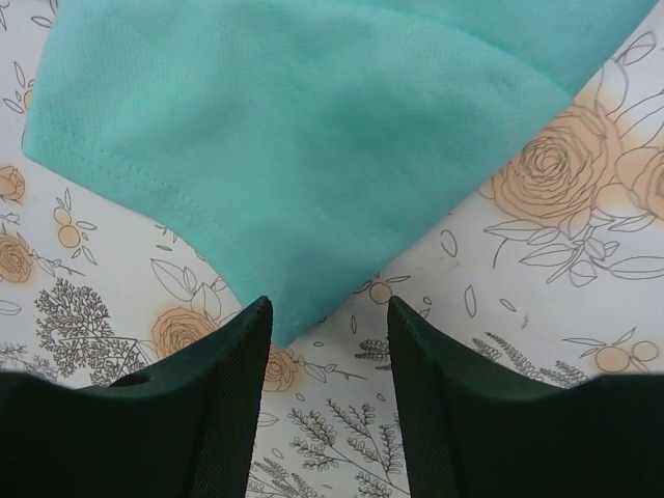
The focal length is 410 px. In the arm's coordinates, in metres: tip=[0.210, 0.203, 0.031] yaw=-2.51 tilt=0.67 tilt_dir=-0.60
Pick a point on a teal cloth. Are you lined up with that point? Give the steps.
Teal cloth: at (301, 135)
Going straight down, the gripper lands at: (340, 289)
Gap right in the picture ≈ -0.016 m
Gap up in the picture ≈ 0.061 m
Picture right, in the arm's axes = (cos(yaw), sin(yaw)) = (cos(-2.51), sin(-2.51)) = (-0.807, -0.590)
Picture up, in the arm's axes = (-sin(yaw), cos(yaw)) = (0.590, -0.807)
Move = gap right × picture right + gap up × picture up = -0.016 × (-0.807, -0.590) + 0.061 × (0.590, -0.807) = (0.049, -0.040) m
New position = tip + move = (0.210, 0.203) + (0.049, -0.040) = (0.259, 0.163) m
Length of the move = √(0.049² + (-0.040)²) = 0.063 m
Lined up (within 0.02 m)? 0.063 ≥ 0.02, so no
